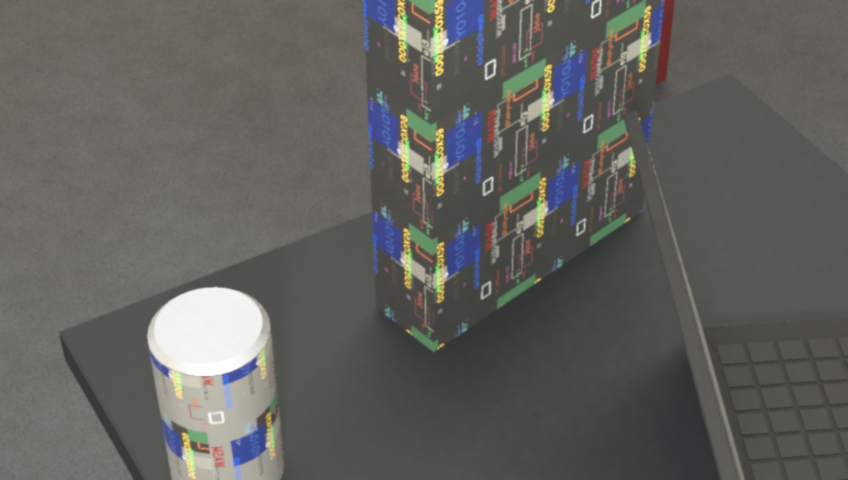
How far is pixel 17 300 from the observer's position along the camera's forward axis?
2418mm

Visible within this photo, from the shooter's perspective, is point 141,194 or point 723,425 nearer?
point 723,425

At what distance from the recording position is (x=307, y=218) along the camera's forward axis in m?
2.541

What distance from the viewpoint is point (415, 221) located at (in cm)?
100.2

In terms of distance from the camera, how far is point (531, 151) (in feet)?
3.357

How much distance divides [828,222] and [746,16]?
182.5cm

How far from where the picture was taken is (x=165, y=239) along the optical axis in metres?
2.510

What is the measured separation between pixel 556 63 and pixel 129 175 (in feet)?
5.612

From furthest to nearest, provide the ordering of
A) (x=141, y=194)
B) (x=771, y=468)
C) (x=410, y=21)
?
(x=141, y=194) → (x=771, y=468) → (x=410, y=21)

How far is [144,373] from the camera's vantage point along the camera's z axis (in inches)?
41.42

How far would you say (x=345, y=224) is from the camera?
1.152m

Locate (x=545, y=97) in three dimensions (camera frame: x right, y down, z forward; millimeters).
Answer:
(72, -85, 1004)

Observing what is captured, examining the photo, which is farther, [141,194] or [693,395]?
[141,194]

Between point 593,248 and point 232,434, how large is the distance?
0.317 metres

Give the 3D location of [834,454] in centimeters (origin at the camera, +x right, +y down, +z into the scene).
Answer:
(23.8, 12.4, 98.2)

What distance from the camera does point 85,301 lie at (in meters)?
2.415

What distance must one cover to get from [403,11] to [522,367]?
0.851ft
